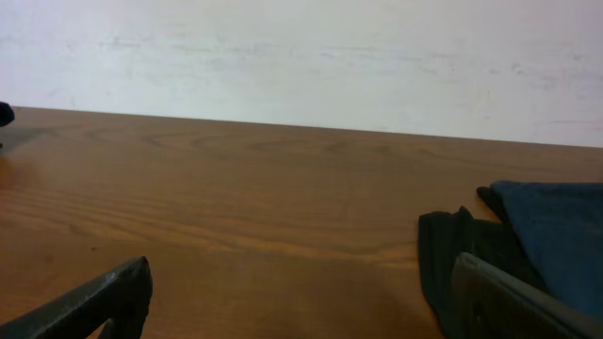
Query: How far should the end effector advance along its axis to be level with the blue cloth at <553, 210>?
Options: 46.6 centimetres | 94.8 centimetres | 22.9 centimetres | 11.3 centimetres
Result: 22.9 centimetres
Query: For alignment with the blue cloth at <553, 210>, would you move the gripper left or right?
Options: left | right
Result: right
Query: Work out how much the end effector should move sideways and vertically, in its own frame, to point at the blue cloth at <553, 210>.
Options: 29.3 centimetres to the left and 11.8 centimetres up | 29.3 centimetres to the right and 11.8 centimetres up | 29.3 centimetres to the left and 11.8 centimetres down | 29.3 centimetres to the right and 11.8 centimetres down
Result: 29.3 centimetres to the right and 11.8 centimetres down
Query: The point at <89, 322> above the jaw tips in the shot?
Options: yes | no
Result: no
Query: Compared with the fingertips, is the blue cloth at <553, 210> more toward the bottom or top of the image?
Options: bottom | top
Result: top
